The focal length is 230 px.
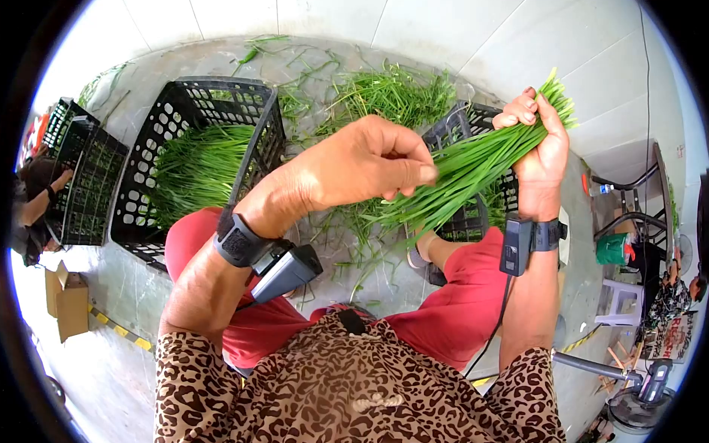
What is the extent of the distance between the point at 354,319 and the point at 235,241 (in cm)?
28.7

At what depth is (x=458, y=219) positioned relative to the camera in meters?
0.547

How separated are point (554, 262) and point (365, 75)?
815mm

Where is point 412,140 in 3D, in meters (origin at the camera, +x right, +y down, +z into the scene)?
(0.046, -0.065, 0.172)

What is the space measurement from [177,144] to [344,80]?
0.586 metres

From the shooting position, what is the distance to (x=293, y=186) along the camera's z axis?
155 millimetres

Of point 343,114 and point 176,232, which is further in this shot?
point 343,114

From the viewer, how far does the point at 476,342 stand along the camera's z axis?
28.0 centimetres

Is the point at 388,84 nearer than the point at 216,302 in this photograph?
No

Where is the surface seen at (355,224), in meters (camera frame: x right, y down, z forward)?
(0.002, 0.008, 0.664)

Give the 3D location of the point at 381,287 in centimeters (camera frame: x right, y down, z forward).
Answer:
(8.0, 19.4, 66.4)

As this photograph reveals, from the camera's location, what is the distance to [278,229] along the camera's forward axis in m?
0.179

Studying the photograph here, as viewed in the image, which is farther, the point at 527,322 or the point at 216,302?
the point at 527,322

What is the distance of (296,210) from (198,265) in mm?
103

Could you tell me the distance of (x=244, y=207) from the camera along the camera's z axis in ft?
0.537

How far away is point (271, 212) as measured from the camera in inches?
6.38

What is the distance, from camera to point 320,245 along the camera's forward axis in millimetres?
644

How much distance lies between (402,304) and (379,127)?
0.609 meters

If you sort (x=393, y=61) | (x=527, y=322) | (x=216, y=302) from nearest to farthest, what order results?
(x=216, y=302), (x=527, y=322), (x=393, y=61)

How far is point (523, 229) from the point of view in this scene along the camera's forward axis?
0.191 m

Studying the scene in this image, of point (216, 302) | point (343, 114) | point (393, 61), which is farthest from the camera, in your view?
point (393, 61)

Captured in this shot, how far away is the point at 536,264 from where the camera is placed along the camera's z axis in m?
0.208

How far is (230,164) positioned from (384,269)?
20.80 inches
